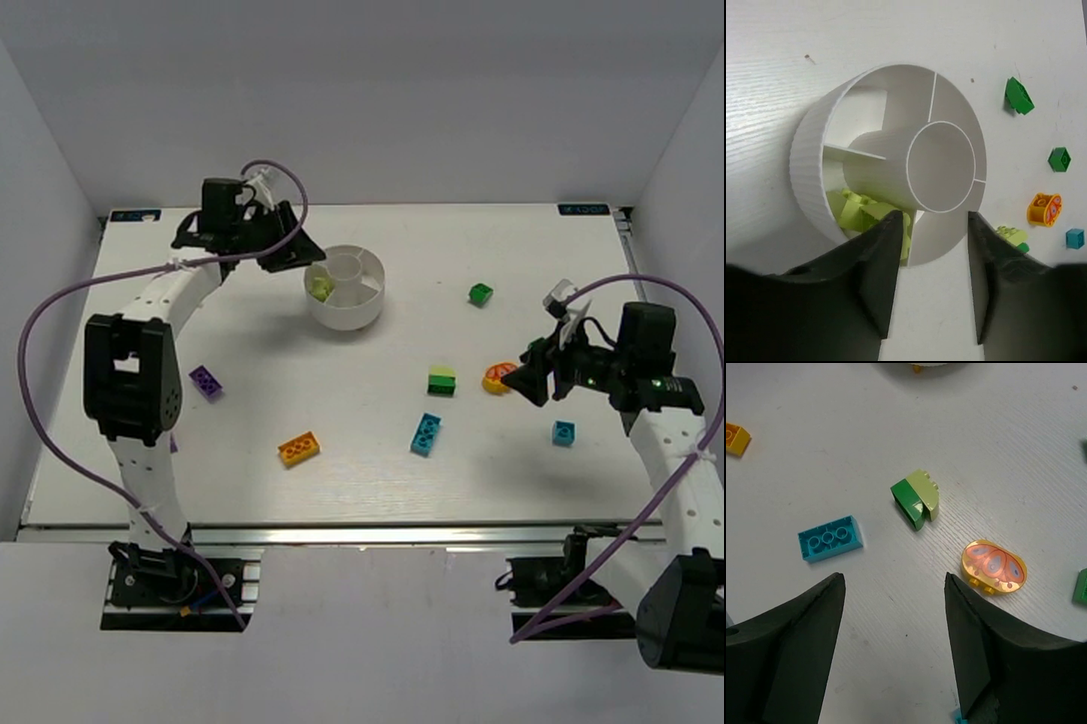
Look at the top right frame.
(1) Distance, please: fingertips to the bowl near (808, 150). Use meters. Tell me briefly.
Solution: It measures 0.093m.
